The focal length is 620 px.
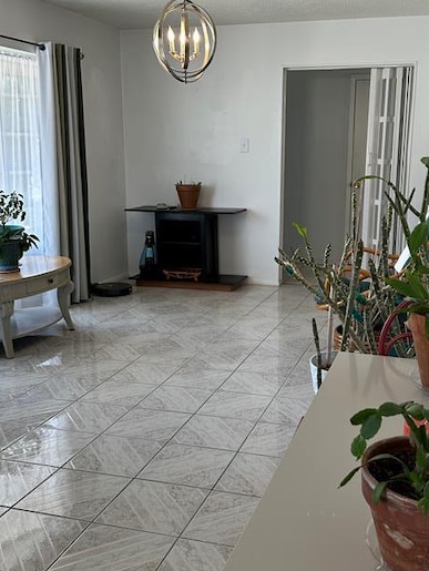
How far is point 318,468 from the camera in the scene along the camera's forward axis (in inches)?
40.2

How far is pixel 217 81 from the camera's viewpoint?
229 inches

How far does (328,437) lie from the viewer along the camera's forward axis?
113cm

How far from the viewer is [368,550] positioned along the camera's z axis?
83cm

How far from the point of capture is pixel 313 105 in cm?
658

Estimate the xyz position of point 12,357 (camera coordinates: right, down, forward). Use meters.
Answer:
(-1.24, 0.44, 3.95)

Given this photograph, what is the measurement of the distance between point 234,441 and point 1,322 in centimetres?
184

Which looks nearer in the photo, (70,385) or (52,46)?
(70,385)

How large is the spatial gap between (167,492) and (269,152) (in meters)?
4.01

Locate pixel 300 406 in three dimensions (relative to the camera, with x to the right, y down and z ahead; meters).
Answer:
(0.44, 0.61, 3.14)

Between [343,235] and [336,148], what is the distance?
0.96 meters

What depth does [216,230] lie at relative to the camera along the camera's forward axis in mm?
5963

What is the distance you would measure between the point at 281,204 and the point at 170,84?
1562mm

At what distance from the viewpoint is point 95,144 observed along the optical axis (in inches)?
227

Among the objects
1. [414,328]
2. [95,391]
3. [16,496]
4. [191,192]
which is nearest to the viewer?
[414,328]

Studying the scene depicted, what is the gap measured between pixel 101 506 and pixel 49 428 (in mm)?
759

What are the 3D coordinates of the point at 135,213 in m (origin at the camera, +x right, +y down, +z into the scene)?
(-0.78, -0.73, 6.34)

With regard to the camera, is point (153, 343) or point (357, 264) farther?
point (153, 343)

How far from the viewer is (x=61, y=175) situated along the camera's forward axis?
16.3 feet

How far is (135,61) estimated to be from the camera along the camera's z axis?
605 cm

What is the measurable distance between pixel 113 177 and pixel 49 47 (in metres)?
1.55

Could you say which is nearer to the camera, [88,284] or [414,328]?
[414,328]

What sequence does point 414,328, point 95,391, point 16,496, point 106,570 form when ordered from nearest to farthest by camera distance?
point 414,328
point 106,570
point 16,496
point 95,391
